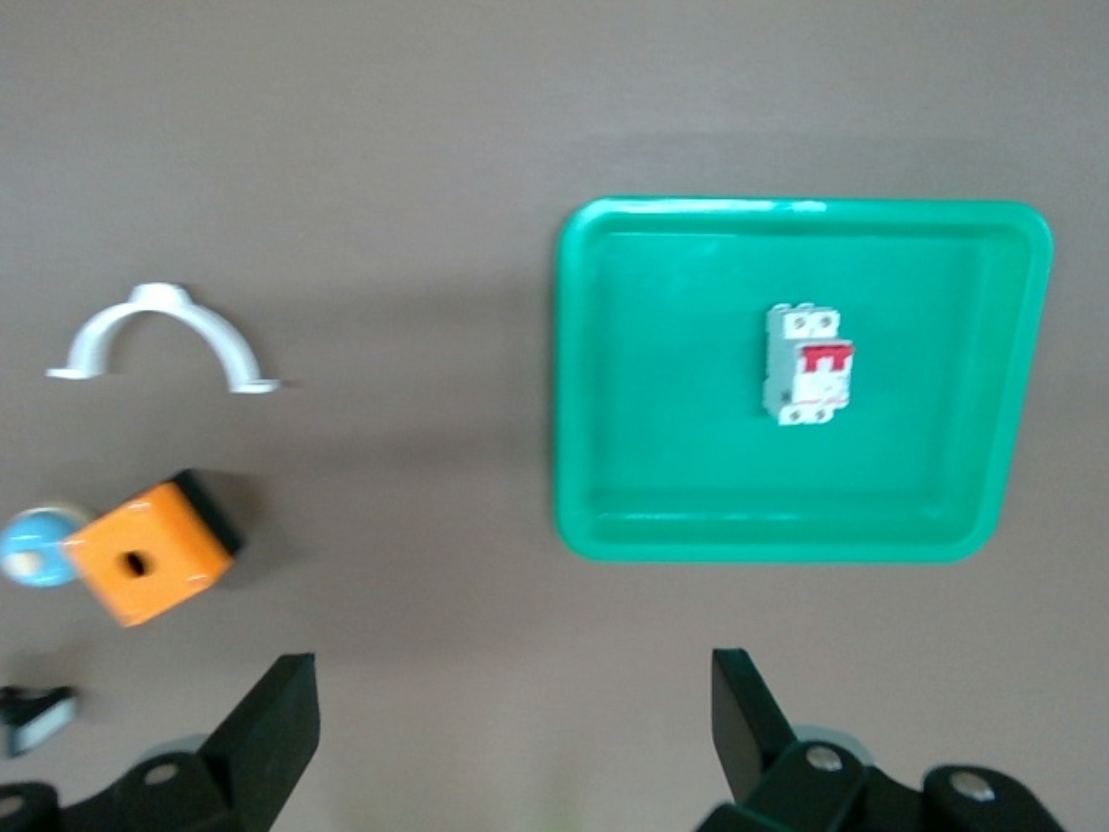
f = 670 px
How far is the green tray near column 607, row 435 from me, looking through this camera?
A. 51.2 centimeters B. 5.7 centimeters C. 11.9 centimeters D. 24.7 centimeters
A.

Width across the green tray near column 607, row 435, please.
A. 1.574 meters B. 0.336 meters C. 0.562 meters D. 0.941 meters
B.

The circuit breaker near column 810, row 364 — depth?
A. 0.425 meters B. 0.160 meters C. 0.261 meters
A.

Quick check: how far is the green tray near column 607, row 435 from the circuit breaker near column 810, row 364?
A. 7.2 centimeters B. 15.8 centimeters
B.

